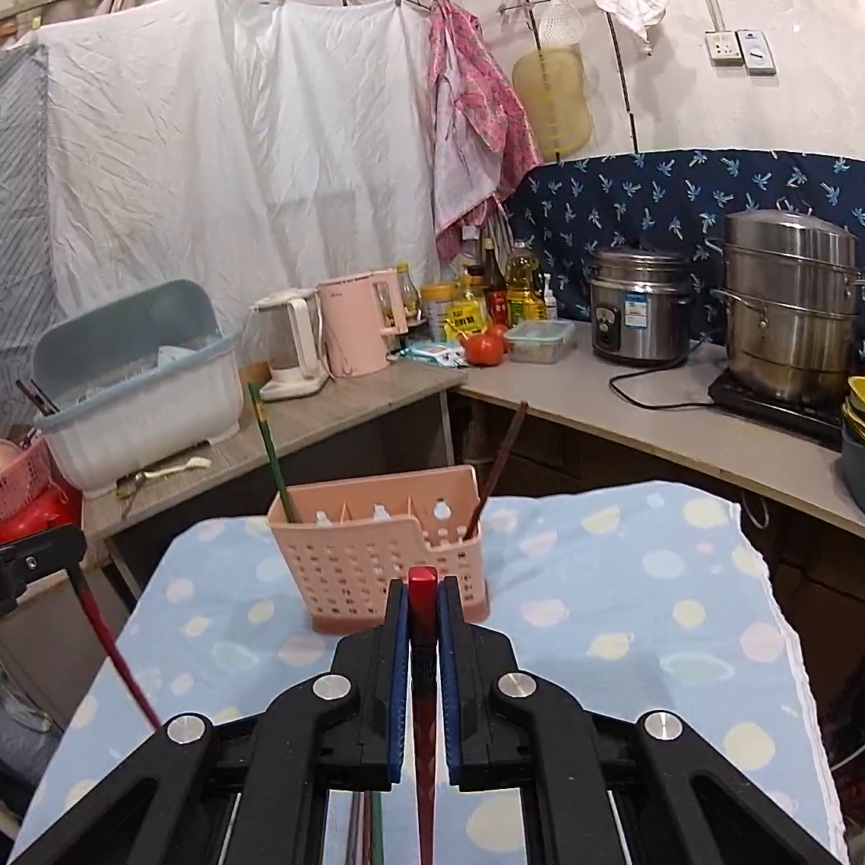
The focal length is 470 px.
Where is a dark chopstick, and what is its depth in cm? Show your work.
Pixel: (521, 412)
Edges: (466, 540), (525, 401)
Size in pixels = sqrt((525 - 466)^2 + (540 - 401)^2) = 151 px
True size: about 13.6 cm
Depth = focal length * true size / size in pixels = 470 * 13.6 / 151 = 42.3 cm
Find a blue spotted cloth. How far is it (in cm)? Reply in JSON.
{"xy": [635, 597], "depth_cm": 43.5}
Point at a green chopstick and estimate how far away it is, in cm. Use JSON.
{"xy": [377, 806], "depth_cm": 30.0}
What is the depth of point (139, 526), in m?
0.71
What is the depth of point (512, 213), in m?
1.38
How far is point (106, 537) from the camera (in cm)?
63.3
